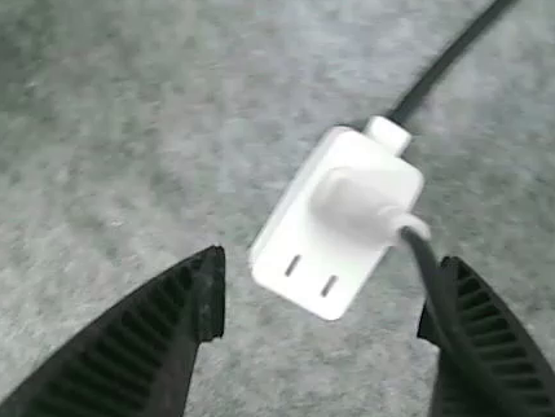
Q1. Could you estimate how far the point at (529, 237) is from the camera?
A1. ~0.183 m

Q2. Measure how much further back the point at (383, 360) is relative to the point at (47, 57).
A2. ~0.027 m

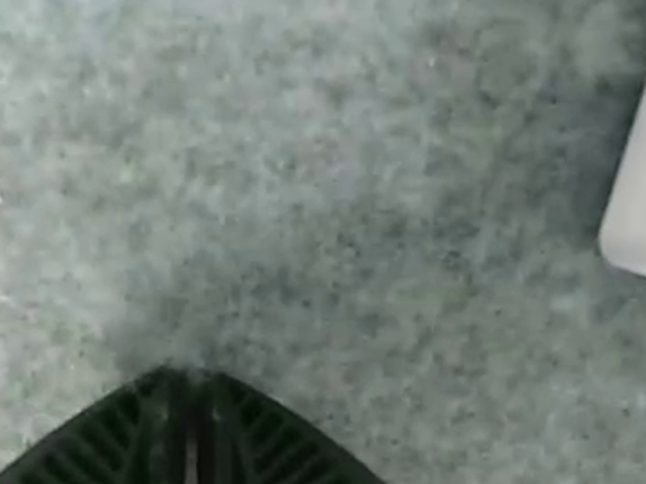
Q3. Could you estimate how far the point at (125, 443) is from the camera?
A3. ~0.106 m

